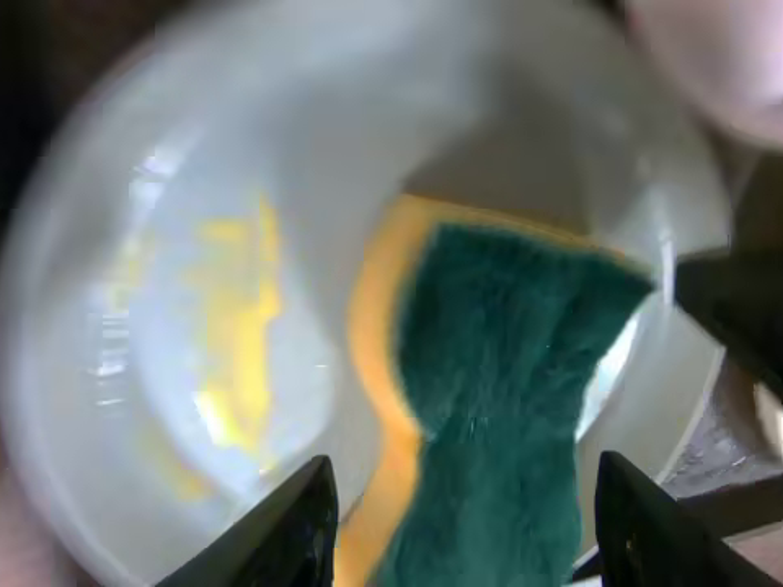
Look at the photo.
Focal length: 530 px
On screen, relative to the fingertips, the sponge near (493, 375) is higher.
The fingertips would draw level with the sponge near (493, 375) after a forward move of 0.039m.
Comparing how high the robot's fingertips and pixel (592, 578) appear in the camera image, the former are higher.
